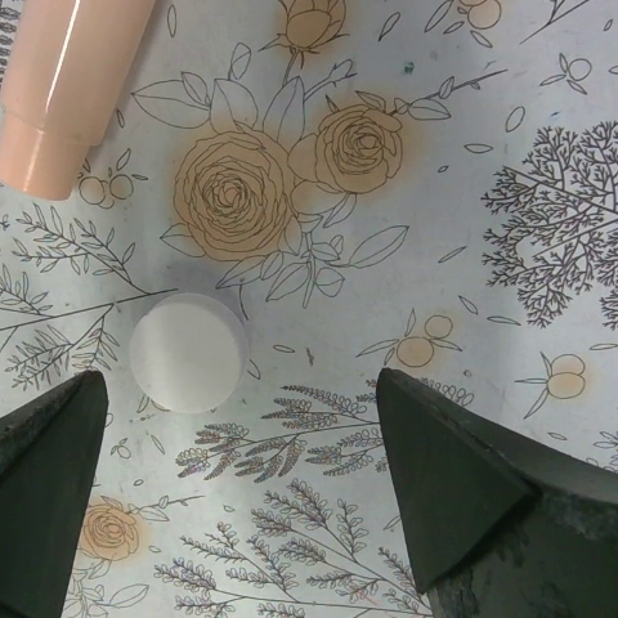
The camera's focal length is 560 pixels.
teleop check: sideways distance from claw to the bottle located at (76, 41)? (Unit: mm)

44 millimeters left

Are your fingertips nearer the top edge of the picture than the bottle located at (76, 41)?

no

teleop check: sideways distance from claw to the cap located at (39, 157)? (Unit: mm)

58 millimeters left

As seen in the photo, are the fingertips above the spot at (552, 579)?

yes

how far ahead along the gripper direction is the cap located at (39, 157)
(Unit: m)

approx. 0.056 meters

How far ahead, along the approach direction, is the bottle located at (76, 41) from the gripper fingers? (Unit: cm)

approx. 6.8 centimeters

